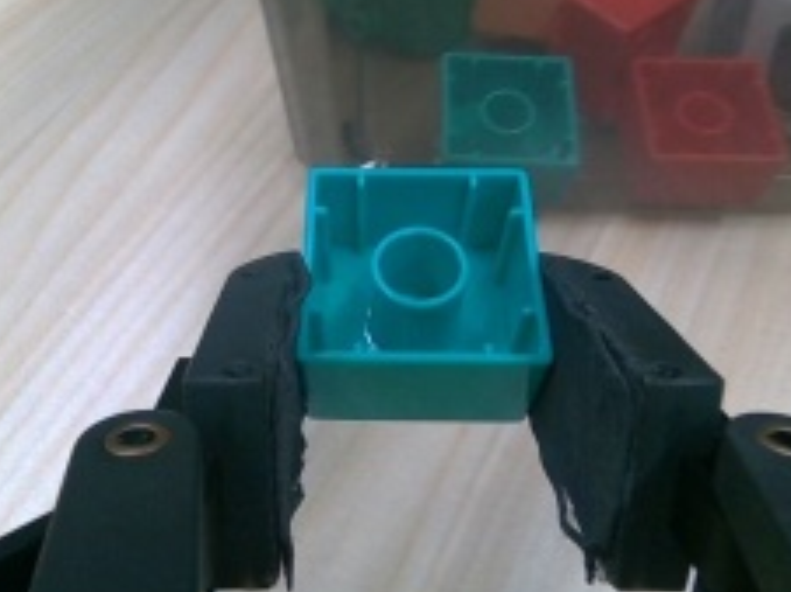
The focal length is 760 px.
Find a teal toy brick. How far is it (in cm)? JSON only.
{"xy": [456, 288], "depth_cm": 10.1}
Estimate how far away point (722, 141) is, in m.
0.170
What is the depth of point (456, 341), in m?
0.112
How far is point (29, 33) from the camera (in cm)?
24.2
